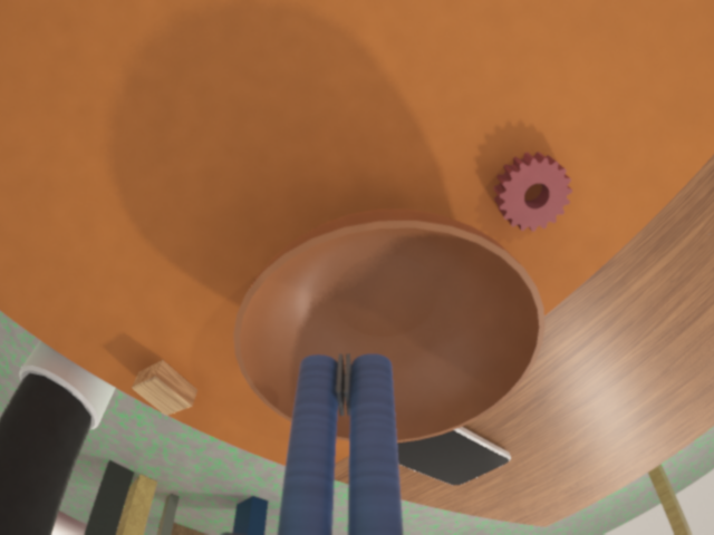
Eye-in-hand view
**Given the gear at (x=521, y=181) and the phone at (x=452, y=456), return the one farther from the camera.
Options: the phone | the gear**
the phone

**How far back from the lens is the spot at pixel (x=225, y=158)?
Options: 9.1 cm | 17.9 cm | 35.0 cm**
17.9 cm

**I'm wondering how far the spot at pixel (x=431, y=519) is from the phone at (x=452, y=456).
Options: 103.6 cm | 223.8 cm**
223.8 cm

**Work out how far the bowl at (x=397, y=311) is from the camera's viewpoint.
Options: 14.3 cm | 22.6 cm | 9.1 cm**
22.6 cm

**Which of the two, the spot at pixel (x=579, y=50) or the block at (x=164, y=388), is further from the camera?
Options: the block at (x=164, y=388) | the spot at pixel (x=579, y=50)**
the block at (x=164, y=388)

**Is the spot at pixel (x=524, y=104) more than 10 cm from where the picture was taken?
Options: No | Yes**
Yes

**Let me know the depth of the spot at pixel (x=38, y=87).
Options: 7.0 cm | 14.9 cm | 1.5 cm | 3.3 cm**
14.9 cm

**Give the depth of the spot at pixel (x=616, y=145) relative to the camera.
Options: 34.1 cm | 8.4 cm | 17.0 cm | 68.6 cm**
17.0 cm

